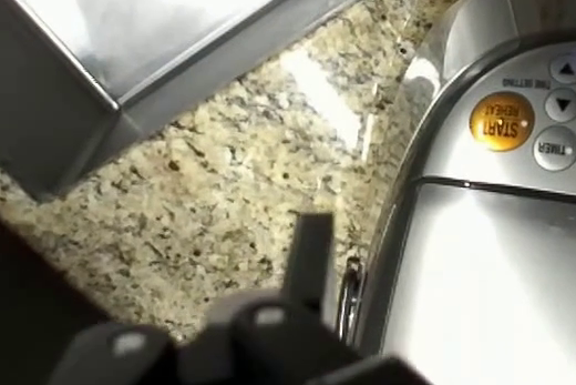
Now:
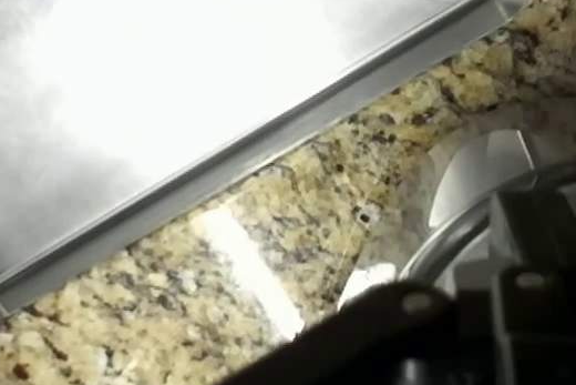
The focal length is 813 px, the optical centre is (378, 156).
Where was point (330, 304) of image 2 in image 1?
[382, 110]
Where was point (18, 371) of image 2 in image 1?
[172, 165]
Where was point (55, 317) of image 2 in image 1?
[194, 129]
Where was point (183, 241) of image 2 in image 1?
[277, 73]
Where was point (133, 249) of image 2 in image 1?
[242, 80]
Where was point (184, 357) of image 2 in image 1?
[284, 151]
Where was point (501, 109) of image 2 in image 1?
out of view
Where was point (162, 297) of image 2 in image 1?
[265, 112]
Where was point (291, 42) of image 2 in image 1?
out of view
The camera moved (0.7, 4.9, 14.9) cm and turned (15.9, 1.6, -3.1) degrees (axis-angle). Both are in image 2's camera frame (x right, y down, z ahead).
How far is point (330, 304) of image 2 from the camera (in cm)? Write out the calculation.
Match in image 1: (382, 110)
Lens distortion: small
Without the rotation = (382, 110) rotated by (-15.9, -1.6, 3.1) degrees = (355, 338)
Parallax in y = 338 - 304 = 34 px
Pixels from centre = 338 - 156 = 182 px
Depth = (focal length × move down - pixels from centre × move ahead) / parallax = (813 × 4.9 - 182 × 14.9) / 34 = (3983.7 - 2711.8) / 34 = 1271.9 / 34 = 37.4 cm
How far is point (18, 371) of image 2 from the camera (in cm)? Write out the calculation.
Match in image 1: (172, 165)
Lens distortion: small
Without the rotation = (172, 165) rotated by (-15.9, -1.6, 3.1) degrees = (132, 386)
Parallax in x = 132 - 18 = 114 px
Pixels from centre = 132 - 378 = -246 px
Depth = (focal length × move right - pixels from centre × move ahead) / parallax = (813 × 0.7 - (-246) × 14.9) / 114 = (569.1 - (-3665.4)) / 114 = 4234.5 / 114 = 37.1 cm
